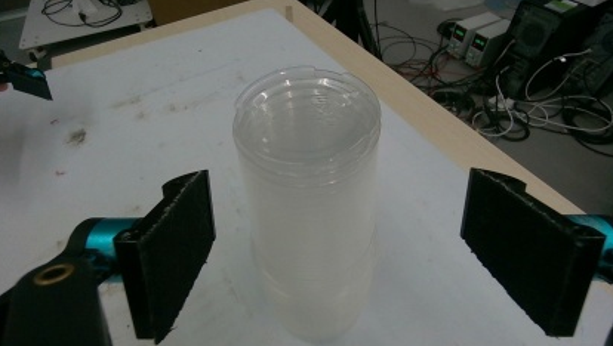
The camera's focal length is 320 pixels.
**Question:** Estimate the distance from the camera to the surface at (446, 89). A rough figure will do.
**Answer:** 146 centimetres

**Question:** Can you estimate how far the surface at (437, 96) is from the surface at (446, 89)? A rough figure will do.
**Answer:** 12 centimetres

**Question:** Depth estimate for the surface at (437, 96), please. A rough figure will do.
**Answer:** 139 centimetres

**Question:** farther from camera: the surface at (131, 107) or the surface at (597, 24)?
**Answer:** the surface at (597, 24)

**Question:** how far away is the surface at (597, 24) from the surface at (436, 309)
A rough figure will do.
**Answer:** 141 centimetres

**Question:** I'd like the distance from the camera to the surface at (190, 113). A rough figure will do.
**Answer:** 39 centimetres

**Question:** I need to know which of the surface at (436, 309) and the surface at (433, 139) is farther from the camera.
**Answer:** the surface at (433, 139)

